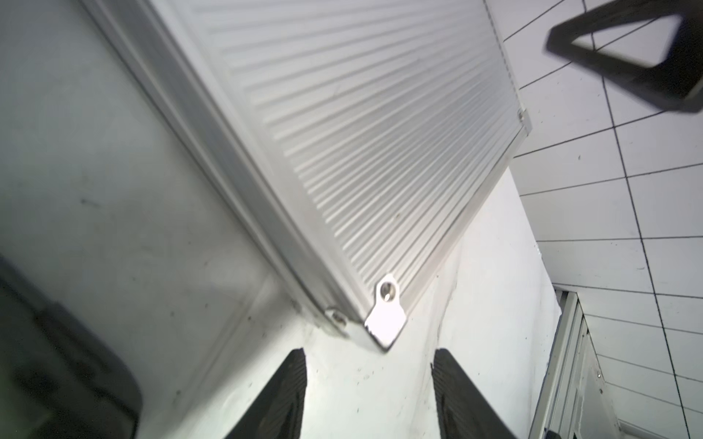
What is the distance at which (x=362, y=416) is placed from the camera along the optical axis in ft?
0.471

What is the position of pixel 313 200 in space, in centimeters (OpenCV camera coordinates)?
(-1.4, -0.5, 7.2)

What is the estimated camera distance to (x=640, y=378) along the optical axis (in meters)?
0.389

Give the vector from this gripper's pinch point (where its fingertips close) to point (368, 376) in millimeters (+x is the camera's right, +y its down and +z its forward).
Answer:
(4, 39, 54)

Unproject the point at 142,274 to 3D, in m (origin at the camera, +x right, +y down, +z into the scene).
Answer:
(-0.083, 0.020, 0.093)

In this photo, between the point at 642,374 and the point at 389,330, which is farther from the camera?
the point at 642,374

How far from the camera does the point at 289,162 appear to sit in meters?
0.068

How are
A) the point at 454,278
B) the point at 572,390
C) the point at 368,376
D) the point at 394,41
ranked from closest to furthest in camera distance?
the point at 394,41
the point at 368,376
the point at 454,278
the point at 572,390

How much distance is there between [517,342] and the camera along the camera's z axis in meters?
0.274

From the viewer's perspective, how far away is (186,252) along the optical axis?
10.2 cm

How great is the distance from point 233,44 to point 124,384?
0.363 feet

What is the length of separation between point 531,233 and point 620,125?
0.477 feet

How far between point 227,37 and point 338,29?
0.129 ft

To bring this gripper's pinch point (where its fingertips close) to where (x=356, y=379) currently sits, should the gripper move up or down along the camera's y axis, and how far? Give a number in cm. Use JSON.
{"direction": "down", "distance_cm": 3.7}

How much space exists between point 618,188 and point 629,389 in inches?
13.57

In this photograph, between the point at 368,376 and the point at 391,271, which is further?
the point at 368,376

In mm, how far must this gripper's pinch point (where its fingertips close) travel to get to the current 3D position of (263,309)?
53

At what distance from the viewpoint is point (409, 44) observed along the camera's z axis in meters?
0.111

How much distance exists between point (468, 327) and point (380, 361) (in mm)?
105

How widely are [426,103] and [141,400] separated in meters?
0.159

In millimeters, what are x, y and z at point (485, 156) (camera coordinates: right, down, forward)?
(74, -35, 147)

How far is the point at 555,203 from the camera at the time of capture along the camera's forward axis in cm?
35.6

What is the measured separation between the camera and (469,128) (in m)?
0.138

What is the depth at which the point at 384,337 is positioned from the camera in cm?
8.1

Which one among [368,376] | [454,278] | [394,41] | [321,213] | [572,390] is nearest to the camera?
[321,213]

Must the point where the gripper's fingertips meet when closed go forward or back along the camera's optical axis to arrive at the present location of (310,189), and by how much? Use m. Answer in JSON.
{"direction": "back", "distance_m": 0.023}
